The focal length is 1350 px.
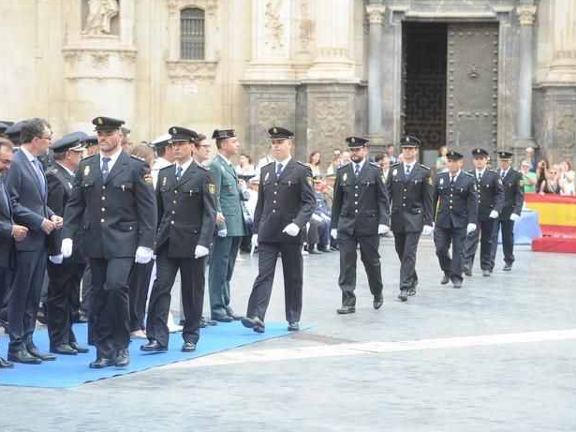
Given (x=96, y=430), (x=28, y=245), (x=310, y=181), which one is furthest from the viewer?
(x=310, y=181)

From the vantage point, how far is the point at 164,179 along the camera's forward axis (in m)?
12.5

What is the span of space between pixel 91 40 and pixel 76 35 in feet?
1.75

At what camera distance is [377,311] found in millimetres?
15377

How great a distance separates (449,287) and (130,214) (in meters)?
7.68

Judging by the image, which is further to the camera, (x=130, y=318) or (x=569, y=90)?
(x=569, y=90)

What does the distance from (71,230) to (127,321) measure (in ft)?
3.02

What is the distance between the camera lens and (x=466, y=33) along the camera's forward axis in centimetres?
2972

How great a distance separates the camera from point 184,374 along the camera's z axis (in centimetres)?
1101

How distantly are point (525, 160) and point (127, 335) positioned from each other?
17423mm

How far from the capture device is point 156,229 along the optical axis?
12.2 m

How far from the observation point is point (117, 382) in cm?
1057

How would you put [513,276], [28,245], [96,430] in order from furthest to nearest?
[513,276] → [28,245] → [96,430]

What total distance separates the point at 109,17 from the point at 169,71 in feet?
5.89

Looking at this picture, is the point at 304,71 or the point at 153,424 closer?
the point at 153,424

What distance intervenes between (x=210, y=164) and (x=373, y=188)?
2.02m

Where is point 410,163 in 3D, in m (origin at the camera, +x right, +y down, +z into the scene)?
(1.58, -0.67, 17.28)

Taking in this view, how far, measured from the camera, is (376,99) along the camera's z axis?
96.2 ft

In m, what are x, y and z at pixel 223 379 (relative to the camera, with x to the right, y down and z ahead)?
(-0.52, 1.31, 10.79)

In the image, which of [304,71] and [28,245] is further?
[304,71]

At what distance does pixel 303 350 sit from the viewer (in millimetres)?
12321

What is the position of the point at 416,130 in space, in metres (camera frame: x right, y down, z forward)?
(3.07, -2.04, 32.22)

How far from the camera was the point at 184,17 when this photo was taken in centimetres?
2953
